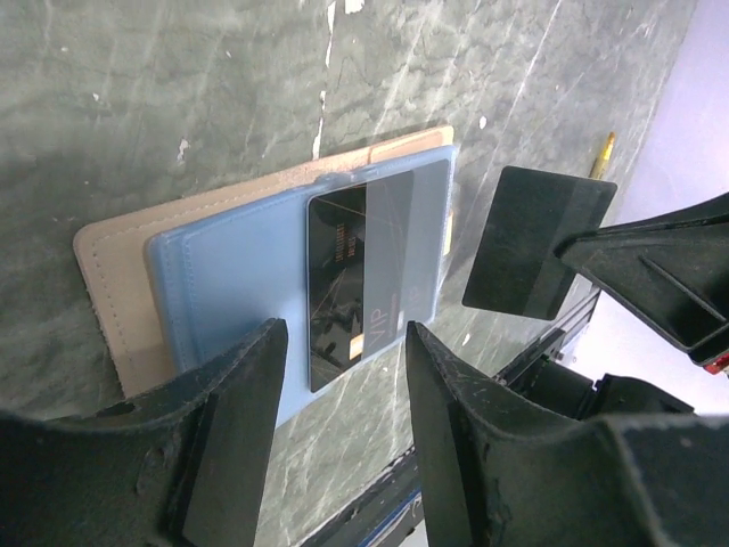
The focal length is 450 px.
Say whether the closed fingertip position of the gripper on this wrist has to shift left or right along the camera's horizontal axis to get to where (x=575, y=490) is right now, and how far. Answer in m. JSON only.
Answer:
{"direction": "right", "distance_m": 0.018}

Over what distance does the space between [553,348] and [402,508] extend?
0.996 feet

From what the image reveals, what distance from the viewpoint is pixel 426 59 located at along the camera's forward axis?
179mm

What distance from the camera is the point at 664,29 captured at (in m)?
0.450

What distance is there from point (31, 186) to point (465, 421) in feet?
0.325

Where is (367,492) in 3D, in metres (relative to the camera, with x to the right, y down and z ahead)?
(0.003, 0.142, 0.291)

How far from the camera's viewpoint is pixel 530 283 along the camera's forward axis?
0.768ft

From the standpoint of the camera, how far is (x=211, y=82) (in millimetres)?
115

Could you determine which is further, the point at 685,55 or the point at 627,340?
the point at 627,340

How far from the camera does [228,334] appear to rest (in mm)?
139

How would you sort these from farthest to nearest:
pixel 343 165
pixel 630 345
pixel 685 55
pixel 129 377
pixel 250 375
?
pixel 630 345
pixel 685 55
pixel 343 165
pixel 129 377
pixel 250 375

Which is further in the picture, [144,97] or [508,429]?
[144,97]

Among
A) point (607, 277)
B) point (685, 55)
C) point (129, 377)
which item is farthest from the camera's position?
point (685, 55)

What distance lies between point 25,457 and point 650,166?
76.3 centimetres

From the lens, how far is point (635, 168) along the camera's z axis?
0.598 metres

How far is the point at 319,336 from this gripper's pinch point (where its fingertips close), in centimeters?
3.1

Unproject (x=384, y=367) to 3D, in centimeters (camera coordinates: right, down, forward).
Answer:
(1.2, 5.0, 24.6)

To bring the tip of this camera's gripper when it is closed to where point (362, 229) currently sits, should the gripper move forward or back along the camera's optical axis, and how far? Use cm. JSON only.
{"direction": "forward", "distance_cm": 1.9}

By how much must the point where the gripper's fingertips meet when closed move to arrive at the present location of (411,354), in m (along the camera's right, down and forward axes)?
(0.013, 0.004, -0.017)

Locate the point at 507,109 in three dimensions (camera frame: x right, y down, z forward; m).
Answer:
(0.080, -0.093, 0.248)

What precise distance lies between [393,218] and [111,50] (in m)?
0.111

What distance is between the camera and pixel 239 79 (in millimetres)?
121

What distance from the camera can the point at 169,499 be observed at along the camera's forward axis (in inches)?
2.45

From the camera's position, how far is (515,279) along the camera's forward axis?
0.767ft

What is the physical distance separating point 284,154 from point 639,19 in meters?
0.393

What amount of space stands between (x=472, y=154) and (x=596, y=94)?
0.643 ft

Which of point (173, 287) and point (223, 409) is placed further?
point (173, 287)
